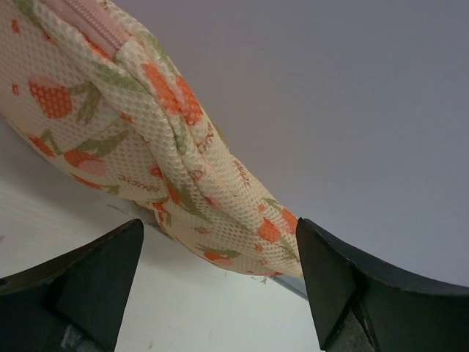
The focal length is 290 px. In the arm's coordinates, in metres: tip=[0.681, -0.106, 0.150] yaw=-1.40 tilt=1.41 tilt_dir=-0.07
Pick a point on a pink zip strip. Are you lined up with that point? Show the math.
Pink zip strip: at (80, 15)
Going straight down, the gripper lands at: (82, 252)
Gap right in the picture ~ -0.093 m
Gap up in the picture ~ 0.051 m
Picture right, in the arm's axes = (cos(yaw), sin(yaw)) = (cos(-1.40), sin(-1.40)) = (0.170, -0.985)
Picture up, in the arm's axes = (-sin(yaw), cos(yaw)) = (0.985, 0.170)
Move = gap right * picture right + gap up * picture up = -0.093 * (0.170, -0.985) + 0.051 * (0.985, 0.170) = (0.034, 0.100) m
New position = tip + move = (0.681, -0.106) + (0.034, 0.100) = (0.715, -0.006) m
Length of the move = sqrt(0.034**2 + 0.100**2) = 0.106 m
Lined up (within 0.02 m)? 0.106 >= 0.02, so no
